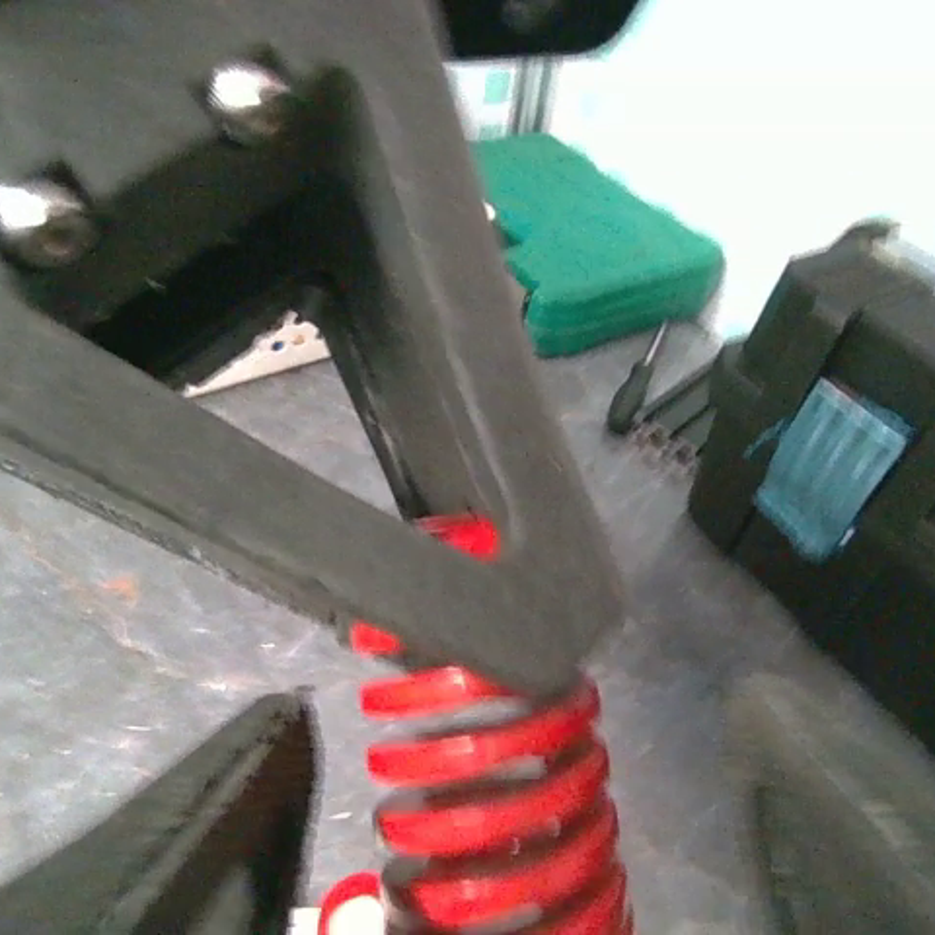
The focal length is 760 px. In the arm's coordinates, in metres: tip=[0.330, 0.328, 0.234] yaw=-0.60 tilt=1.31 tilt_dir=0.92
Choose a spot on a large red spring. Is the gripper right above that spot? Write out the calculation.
Large red spring: pixel (497, 822)
Going straight down, the gripper lands at: (502, 725)
Offset right in the image ≈ -0.003 m
Offset up in the image ≈ -0.019 m
Image right, in the arm's axes = (cos(yaw), sin(yaw)) = (cos(-0.60), sin(-0.60)) = (0.825, -0.565)
Image up, in the arm's axes = (-sin(yaw), cos(yaw)) = (0.565, 0.825)
Move = offset right × image right + offset up × image up = -0.003 × (0.825, -0.565) + (-0.019) × (0.565, 0.825) = (-0.013, -0.014) m
Goal = tip + move = (0.330, 0.328) + (-0.013, -0.014) = (0.317, 0.314) m
Distance to move = √((-0.013)² + (-0.014)²) = 0.019 m
Lined up (within 0.02 m)? 0.019 < 0.02, so yes
